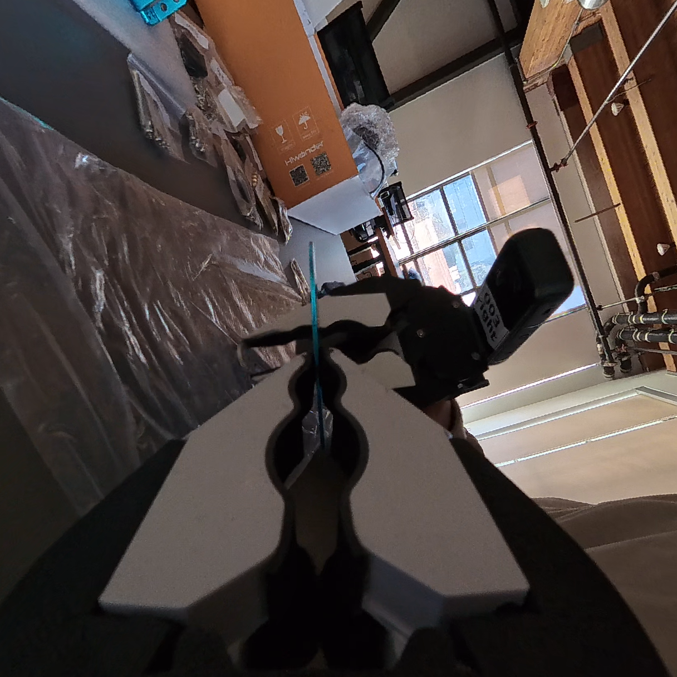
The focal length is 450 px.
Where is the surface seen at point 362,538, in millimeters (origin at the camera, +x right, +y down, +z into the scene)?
(4, 34, 70)

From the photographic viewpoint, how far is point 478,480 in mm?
84

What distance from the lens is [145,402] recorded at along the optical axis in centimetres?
16.6

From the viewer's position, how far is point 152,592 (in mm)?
60

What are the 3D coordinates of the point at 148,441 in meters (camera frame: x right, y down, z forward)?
(-0.071, 0.040, 0.158)

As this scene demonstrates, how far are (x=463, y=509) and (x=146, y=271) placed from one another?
0.582 feet

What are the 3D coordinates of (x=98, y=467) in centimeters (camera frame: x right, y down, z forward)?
(-7.6, 4.2, 13.3)

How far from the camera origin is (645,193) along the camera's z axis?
201.58 inches

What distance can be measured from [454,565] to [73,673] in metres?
0.054

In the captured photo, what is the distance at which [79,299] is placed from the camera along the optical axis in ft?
0.508

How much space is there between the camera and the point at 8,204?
14.3cm

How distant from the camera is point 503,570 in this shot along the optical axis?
2.57 inches

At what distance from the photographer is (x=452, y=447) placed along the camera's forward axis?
93 millimetres

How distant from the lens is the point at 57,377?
0.134 meters
